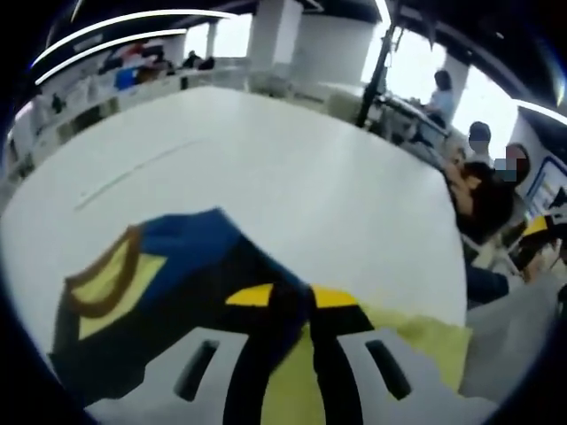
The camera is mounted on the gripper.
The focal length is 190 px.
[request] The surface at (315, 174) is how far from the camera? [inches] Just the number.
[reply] 12.1
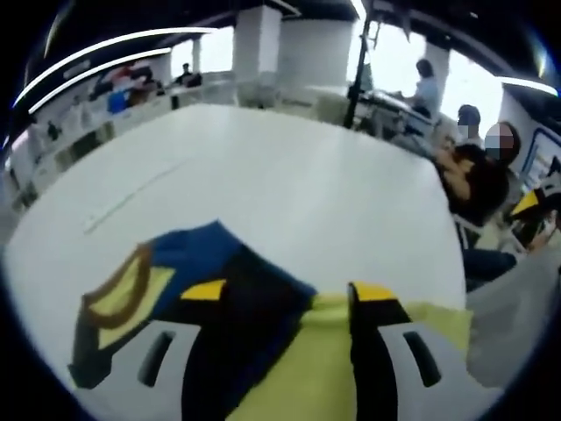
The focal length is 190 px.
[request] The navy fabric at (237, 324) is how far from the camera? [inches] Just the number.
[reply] 5.2
